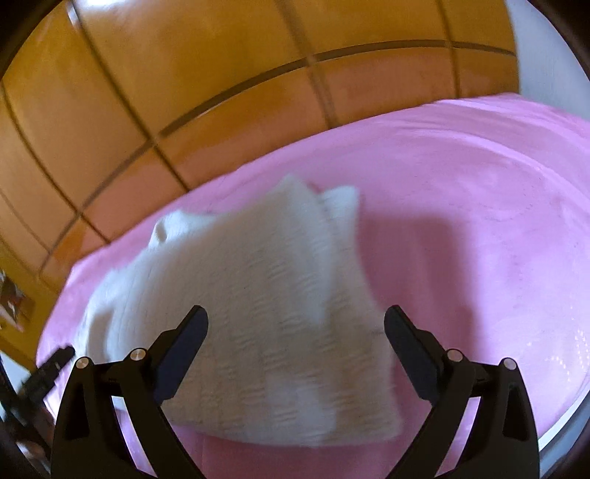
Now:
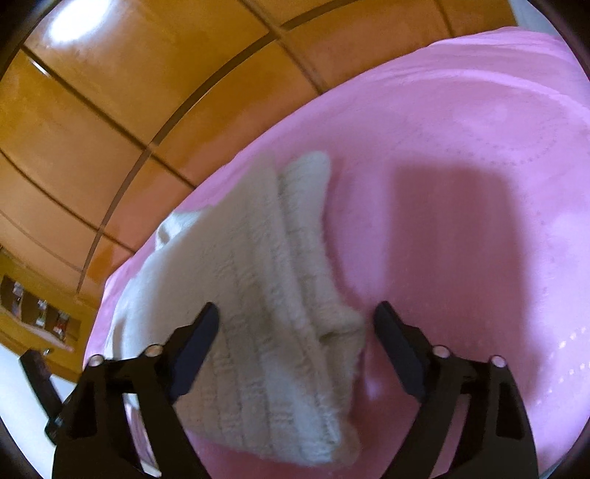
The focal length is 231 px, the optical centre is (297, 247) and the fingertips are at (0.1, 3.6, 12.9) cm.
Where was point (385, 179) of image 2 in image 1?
[400, 219]
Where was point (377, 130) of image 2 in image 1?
[392, 175]
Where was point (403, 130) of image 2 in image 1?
[415, 180]
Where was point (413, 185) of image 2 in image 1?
[422, 229]
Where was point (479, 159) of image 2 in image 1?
[474, 214]
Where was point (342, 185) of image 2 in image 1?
[364, 216]
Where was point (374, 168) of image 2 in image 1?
[390, 209]
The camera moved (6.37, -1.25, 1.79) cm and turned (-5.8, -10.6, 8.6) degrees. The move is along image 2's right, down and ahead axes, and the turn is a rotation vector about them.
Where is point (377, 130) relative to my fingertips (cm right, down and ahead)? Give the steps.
Same point in image 1: (392, 175)
Lens distortion: significant, but it mostly cancels in the depth
With the camera's turn undone = (392, 175) rotated by (5.8, 10.6, -8.6) degrees = (436, 121)
Shift in x = 436 - 377 = 59 px
Pixels from centre = 436 - 297 = 139 px
Depth = (focal length * move right - pixels from centre * move ahead) / shift = (231 * 6.37 - 139 * 1.79) / 59 = (1471.47 - 248.81) / 59 = 1222.66 / 59 = 20.7 cm
Right of the camera: about 8.4 cm
Down from the camera: about -12.2 cm
Offset = (right, down, depth) - fingertips = (8.4, -12.2, 20.7) - (0.1, 3.6, 12.9) = (8.3, -15.8, 7.8) cm
Between the fingers? no
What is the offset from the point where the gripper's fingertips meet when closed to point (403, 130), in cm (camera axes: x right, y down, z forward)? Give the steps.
Same point in image 1: (415, 180)
Lens distortion: significant, but it mostly cancels in the depth
With the camera's turn undone = (415, 180) rotated by (5.8, 10.6, -8.6) degrees = (466, 120)
Shift in x = 466 - 403 = 63 px
Pixels from centre = 466 - 297 = 169 px
Depth = (focal length * move right - pixels from centre * move ahead) / shift = (231 * 6.37 - 169 * 1.79) / 63 = (1471.47 - 302.51) / 63 = 1168.96 / 63 = 18.6 cm
Right of the camera: about 10.4 cm
Down from the camera: about -11.4 cm
Offset = (right, down, depth) - fingertips = (10.4, -11.4, 18.6) - (0.1, 3.6, 12.9) = (10.3, -15.0, 5.7) cm
Between the fingers? no
